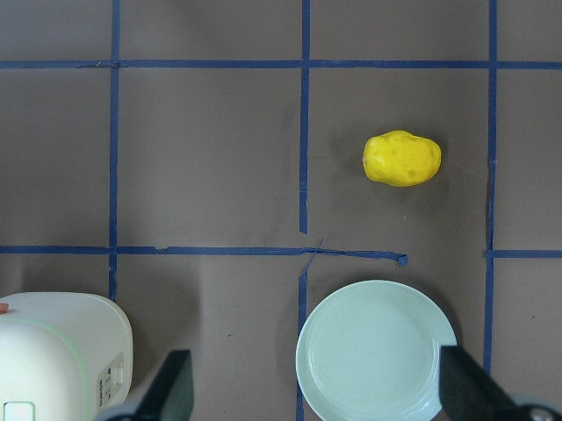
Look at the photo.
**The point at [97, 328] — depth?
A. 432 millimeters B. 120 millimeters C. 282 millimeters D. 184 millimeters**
A.

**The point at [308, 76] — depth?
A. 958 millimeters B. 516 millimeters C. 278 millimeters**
B.

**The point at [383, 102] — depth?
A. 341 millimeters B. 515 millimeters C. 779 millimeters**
B.

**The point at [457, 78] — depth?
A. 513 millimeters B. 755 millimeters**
A.

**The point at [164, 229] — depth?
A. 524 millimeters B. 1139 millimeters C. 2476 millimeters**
A.

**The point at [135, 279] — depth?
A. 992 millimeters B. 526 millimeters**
B.

